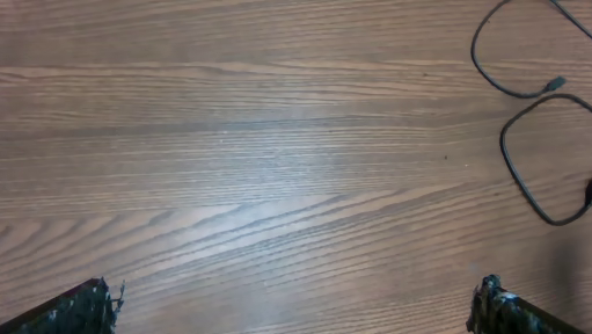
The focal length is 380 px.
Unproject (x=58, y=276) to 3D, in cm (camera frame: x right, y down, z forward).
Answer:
(-21.6, 9.9, 33.9)

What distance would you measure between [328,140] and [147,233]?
0.212m

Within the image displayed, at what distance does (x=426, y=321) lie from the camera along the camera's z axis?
1.289 feet

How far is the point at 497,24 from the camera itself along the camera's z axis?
52.2cm

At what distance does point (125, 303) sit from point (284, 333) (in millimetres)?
151

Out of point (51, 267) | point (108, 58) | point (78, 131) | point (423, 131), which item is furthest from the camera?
point (423, 131)

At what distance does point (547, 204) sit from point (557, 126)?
0.112 metres

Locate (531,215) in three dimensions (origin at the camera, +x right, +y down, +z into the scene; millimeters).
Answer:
(286, 58, 451)

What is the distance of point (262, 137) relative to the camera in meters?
0.412

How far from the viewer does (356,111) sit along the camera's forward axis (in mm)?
442

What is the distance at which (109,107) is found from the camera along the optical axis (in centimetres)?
38.9

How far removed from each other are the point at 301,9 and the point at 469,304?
394 millimetres

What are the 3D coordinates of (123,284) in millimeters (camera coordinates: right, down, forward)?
(-160, 109, 348)

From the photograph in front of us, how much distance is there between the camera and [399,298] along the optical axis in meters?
0.394

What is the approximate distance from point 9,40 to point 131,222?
0.756 ft

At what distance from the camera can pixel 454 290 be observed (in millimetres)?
408

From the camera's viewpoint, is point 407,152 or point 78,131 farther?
point 407,152

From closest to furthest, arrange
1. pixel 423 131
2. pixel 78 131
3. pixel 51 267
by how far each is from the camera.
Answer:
pixel 51 267
pixel 78 131
pixel 423 131

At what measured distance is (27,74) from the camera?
381 mm

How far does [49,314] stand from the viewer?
0.074 m

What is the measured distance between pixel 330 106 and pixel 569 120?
0.335 m

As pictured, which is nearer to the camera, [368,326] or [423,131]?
[368,326]

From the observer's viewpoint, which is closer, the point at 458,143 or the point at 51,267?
the point at 51,267
